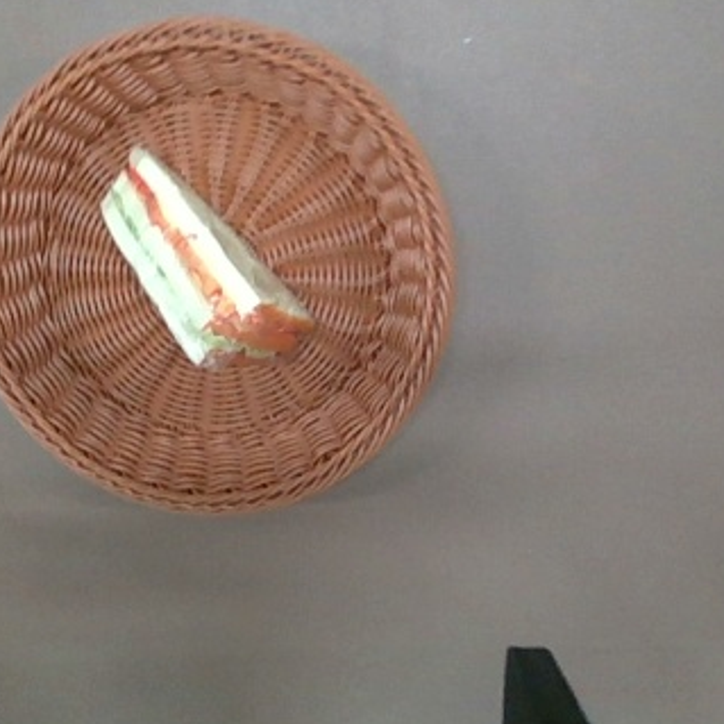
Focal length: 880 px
[request] I'm curious how wide the reddish-brown wicker basket located at (41, 371) is. Use millimeters. A rough figure will do.
[reply] The real-world width of the reddish-brown wicker basket located at (41, 371) is close to 291 millimeters.
[request] Can you measure the sandwich located at (198, 259) to the reddish-brown wicker basket located at (41, 371)? Use millimeters. A rough figure will do.
[reply] The estimated distance from the reddish-brown wicker basket located at (41, 371) to the sandwich located at (198, 259) is 155 millimeters.
